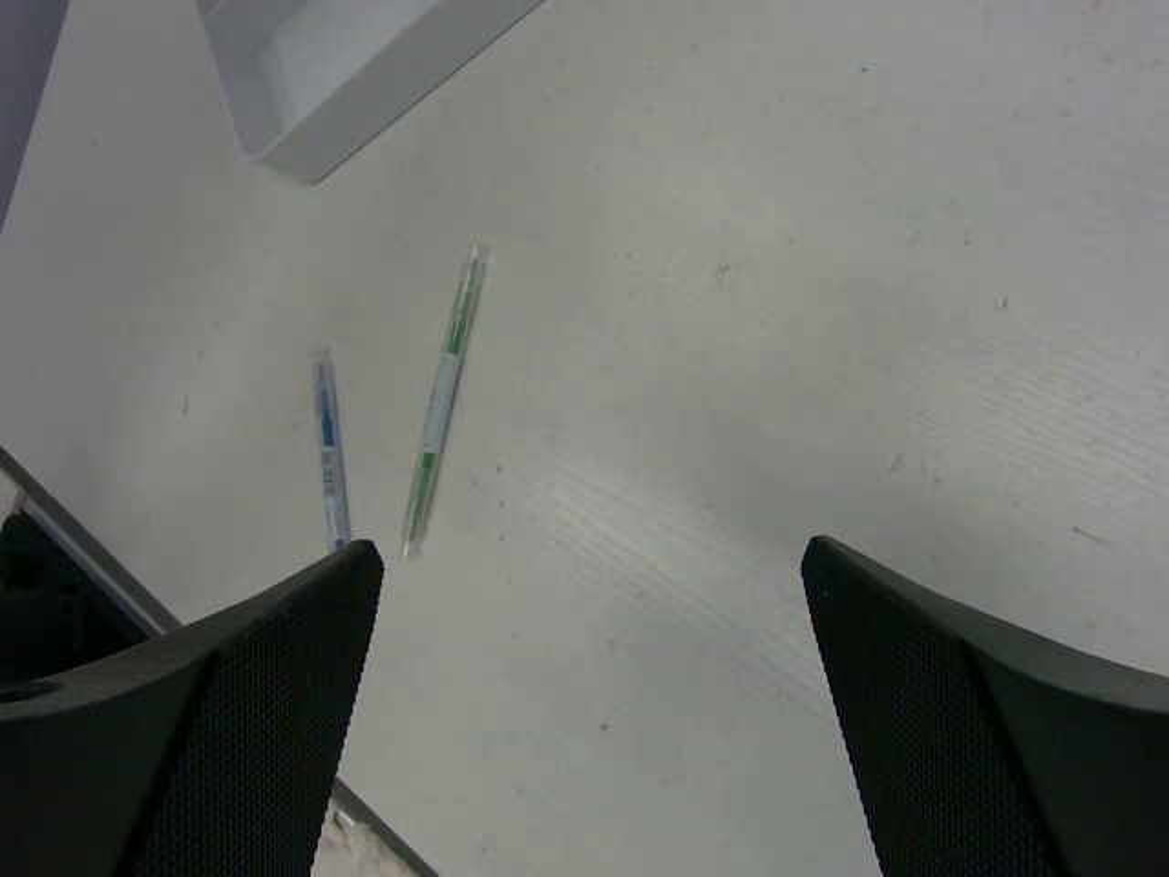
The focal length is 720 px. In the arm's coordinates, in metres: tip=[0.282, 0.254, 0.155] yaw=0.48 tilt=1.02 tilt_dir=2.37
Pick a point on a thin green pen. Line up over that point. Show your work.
Thin green pen: pixel (441, 406)
Spot straight below the gripper: (764, 517)
Gap right in the picture ≈ -0.156 m
Gap up in the picture ≈ 0.051 m
Picture right, in the arm's axes = (cos(yaw), sin(yaw)) = (cos(0.48), sin(0.48)) = (0.887, 0.462)
Picture up, in the arm's axes = (-sin(yaw), cos(yaw)) = (-0.462, 0.887)
Move = gap right · picture right + gap up · picture up = -0.156 · (0.887, 0.462) + 0.051 · (-0.462, 0.887) = (-0.162, -0.027) m
New position = tip + move = (0.282, 0.254) + (-0.162, -0.027) = (0.120, 0.227) m
Length of the move = √((-0.162)² + (-0.027)²) = 0.164 m
Lined up already (within 0.02 m)? 0.164 ≥ 0.02, so no
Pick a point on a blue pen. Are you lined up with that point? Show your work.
Blue pen: pixel (322, 366)
Spot straight below the gripper: (764, 517)
Gap right in the picture ≈ -0.234 m
Gap up in the picture ≈ 0.077 m
Picture right, in the arm's axes = (cos(yaw), sin(yaw)) = (cos(0.48), sin(0.48)) = (0.887, 0.462)
Picture up, in the arm's axes = (-sin(yaw), cos(yaw)) = (-0.462, 0.887)
Move = gap right · picture right + gap up · picture up = -0.234 · (0.887, 0.462) + 0.077 · (-0.462, 0.887) = (-0.243, -0.040) m
New position = tip + move = (0.282, 0.254) + (-0.243, -0.040) = (0.039, 0.214) m
Length of the move = √((-0.243)² + (-0.040)²) = 0.246 m
Lined up (within 0.02 m)? 0.246 ≥ 0.02, so no
